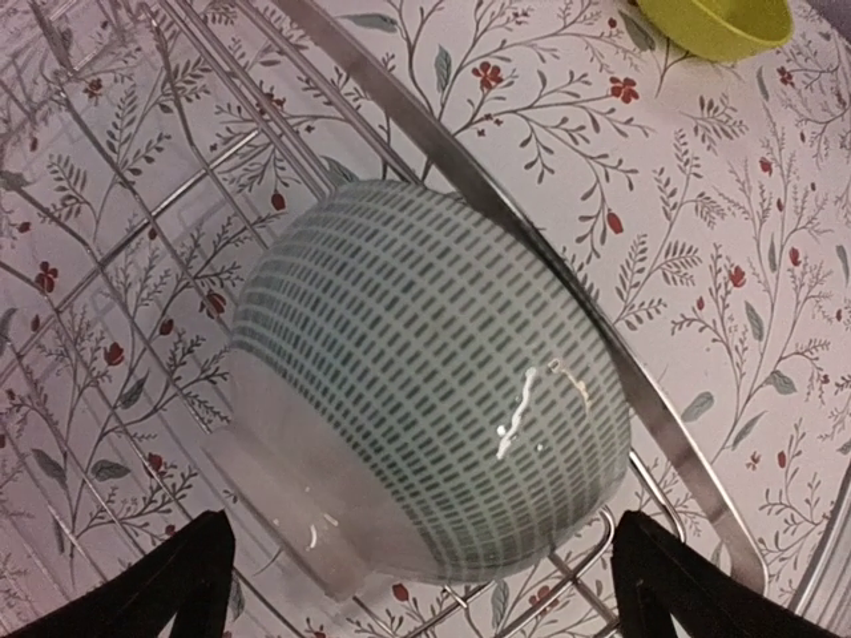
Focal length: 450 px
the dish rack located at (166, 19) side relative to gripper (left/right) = left
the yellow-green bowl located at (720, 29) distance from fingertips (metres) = 0.26
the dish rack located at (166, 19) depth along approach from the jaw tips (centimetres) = 18
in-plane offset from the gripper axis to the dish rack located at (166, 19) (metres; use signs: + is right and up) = [-0.15, 0.16]
